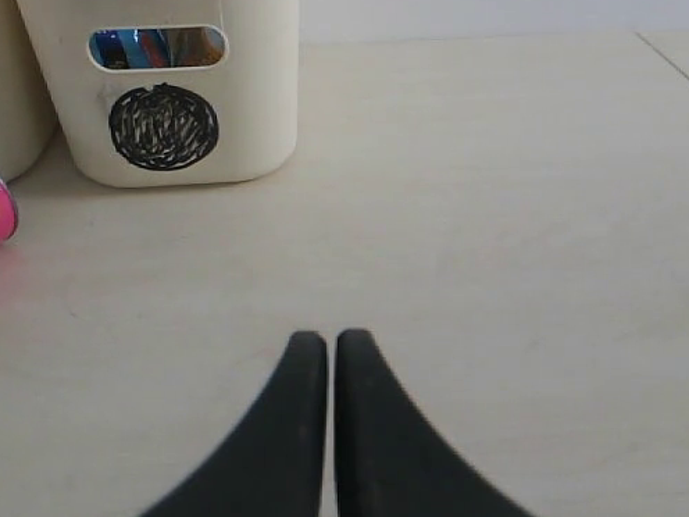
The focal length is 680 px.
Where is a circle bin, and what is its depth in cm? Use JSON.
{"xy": [247, 92], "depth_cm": 43.1}
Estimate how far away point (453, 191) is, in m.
0.469
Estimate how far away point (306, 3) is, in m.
0.652
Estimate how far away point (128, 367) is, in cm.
34.4
